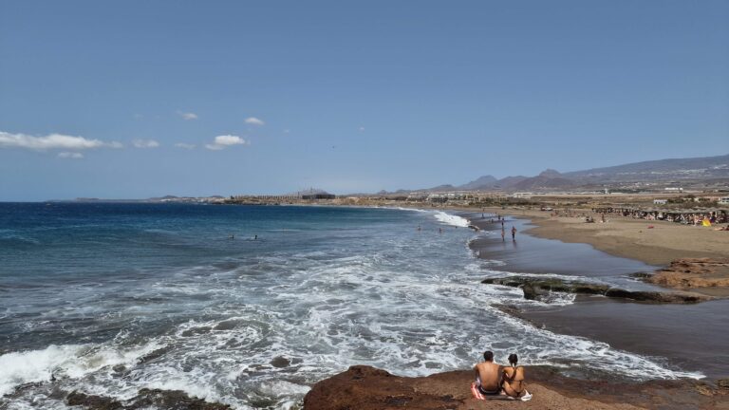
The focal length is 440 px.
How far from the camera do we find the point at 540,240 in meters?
41.0

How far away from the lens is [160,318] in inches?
640

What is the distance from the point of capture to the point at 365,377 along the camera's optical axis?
9516mm

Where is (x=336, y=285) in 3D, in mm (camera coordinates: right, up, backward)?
(-1452, -4159, -22719)

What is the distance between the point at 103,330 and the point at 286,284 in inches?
379

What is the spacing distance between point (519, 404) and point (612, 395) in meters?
2.74

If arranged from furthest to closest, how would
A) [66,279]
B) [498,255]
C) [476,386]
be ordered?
[498,255] → [66,279] → [476,386]

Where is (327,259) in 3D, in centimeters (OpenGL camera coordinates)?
(-274, -409, -3284)

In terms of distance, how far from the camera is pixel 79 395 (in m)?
10.2

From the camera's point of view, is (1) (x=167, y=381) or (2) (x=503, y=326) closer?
(1) (x=167, y=381)

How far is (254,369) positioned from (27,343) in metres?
7.65

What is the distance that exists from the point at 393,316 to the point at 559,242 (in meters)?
27.4

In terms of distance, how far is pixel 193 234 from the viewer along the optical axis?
5519 centimetres

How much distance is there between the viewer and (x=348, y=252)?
121ft

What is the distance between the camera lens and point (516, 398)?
819 centimetres

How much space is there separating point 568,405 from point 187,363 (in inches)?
377

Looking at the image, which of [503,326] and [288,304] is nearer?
[503,326]

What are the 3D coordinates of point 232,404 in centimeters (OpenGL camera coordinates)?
(-294, -444, -973)

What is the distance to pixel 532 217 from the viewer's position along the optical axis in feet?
255

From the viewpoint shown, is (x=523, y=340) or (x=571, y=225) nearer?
(x=523, y=340)

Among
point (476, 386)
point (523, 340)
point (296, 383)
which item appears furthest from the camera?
point (523, 340)

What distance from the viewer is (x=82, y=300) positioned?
1917 cm

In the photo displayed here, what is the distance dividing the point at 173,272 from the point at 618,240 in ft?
113
